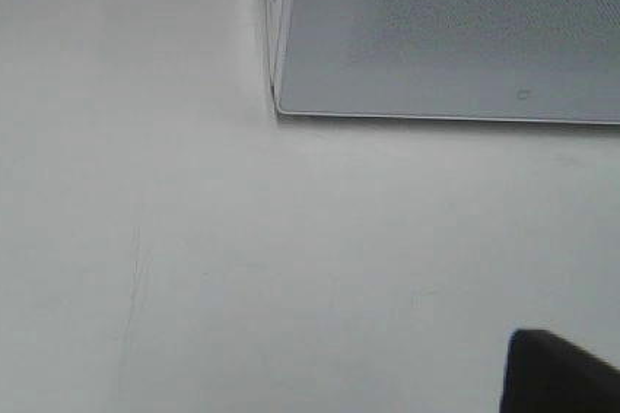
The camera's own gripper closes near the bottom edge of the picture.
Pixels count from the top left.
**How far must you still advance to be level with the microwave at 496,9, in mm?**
388mm.

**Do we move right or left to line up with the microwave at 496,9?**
Right.

